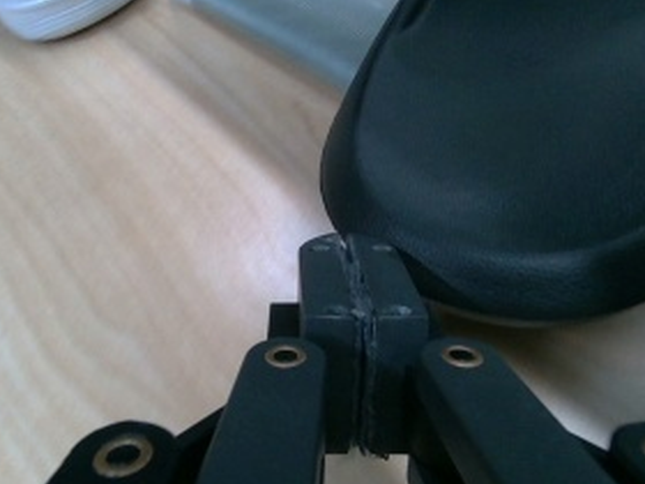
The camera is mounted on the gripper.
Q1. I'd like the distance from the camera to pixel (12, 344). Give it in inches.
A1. ~5.8 inches

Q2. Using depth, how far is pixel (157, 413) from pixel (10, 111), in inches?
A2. ~6.5 inches

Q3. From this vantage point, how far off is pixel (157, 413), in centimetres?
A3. ~12.8 centimetres

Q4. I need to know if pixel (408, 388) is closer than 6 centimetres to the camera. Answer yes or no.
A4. No

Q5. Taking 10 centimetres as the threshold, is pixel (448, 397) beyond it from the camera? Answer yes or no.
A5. No

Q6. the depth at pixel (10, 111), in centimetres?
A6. ~21.7 centimetres

